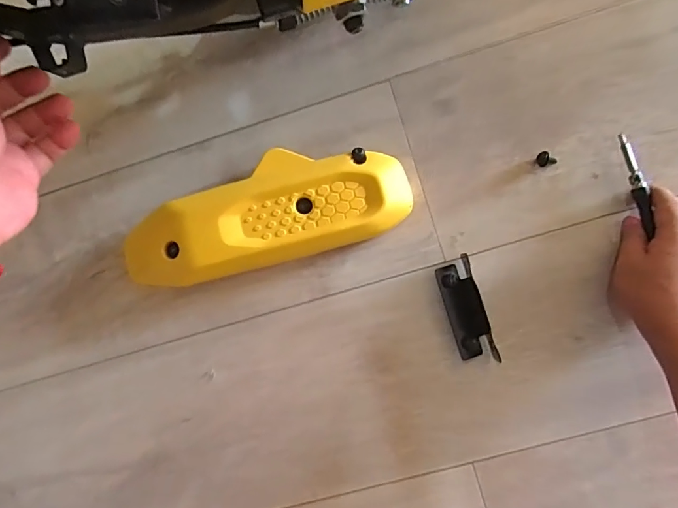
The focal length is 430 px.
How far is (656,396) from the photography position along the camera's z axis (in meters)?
0.42

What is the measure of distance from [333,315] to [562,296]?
0.23 meters

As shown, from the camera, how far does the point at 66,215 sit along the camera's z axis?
18.70 inches

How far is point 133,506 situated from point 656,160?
637mm

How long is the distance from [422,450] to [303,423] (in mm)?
124

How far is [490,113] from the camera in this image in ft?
1.43

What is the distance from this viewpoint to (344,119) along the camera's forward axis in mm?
454

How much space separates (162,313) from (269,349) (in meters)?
0.12

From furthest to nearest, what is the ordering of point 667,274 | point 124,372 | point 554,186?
point 124,372 → point 554,186 → point 667,274

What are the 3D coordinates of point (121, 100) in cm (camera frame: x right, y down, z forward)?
(-23.8, -16.9, 47.3)

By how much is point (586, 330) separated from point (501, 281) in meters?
0.09

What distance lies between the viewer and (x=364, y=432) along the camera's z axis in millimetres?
445

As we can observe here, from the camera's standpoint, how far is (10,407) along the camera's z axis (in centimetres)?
47.9

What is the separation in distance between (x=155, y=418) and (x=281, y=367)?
15.1cm

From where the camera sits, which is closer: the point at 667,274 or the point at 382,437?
the point at 667,274

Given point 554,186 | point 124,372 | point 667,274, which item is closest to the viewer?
point 667,274

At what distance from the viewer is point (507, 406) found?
43.3 cm

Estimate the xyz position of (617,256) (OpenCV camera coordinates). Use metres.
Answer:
(0.264, 0.003, 0.410)

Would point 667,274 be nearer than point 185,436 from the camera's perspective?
Yes

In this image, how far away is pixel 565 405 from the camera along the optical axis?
434mm

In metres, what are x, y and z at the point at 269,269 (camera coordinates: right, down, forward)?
(-0.073, 0.017, 0.453)

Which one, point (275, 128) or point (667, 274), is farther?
point (275, 128)

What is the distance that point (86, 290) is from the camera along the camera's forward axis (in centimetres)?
47.2
